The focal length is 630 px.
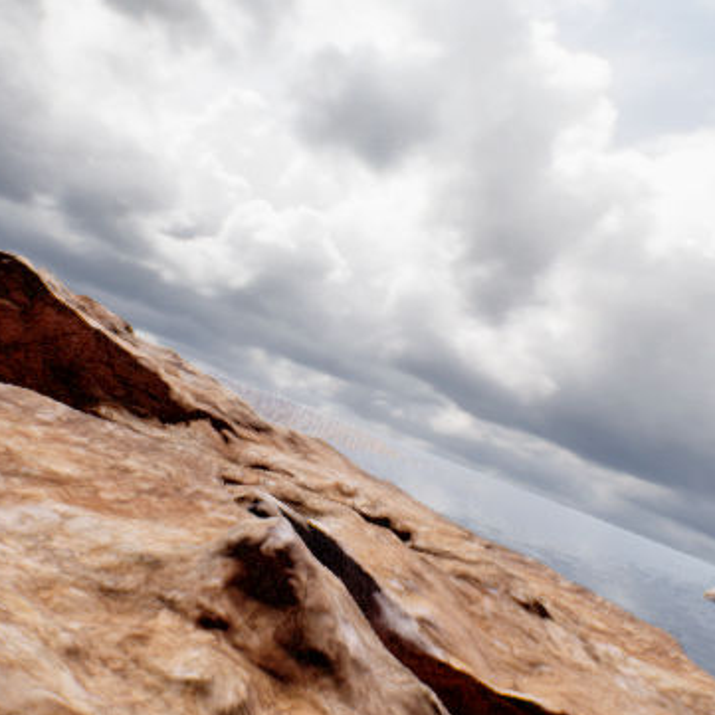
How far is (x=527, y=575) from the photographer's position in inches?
2332

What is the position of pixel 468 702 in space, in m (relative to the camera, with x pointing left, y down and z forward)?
(-3.84, 12.10, 24.16)

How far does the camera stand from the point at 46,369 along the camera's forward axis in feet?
131

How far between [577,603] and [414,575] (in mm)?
33956

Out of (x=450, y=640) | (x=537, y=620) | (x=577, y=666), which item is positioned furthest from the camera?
(x=537, y=620)

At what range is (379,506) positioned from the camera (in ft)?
140

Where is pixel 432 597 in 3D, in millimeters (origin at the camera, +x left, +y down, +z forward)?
(-3156, 10245, 28967)

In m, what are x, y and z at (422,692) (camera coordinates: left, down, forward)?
(-1.76, 9.32, 19.07)

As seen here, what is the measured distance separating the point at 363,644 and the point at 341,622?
2.16 m

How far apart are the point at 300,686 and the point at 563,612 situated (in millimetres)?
43430

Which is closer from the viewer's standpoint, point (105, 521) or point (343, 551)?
point (105, 521)

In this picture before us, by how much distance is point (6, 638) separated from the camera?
11505 millimetres

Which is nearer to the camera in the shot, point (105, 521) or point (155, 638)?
point (155, 638)

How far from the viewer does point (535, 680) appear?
3040 cm

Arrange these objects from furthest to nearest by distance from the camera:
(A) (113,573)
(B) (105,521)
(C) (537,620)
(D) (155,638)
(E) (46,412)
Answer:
1. (C) (537,620)
2. (E) (46,412)
3. (B) (105,521)
4. (A) (113,573)
5. (D) (155,638)

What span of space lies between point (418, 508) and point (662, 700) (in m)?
26.2

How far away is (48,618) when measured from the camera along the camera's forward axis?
46.6 ft

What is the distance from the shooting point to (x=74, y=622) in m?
14.8

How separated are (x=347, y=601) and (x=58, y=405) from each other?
1671 cm

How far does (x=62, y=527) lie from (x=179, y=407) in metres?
28.3

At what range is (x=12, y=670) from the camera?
10.6m

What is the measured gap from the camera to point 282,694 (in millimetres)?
15680

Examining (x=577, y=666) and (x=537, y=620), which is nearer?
(x=577, y=666)
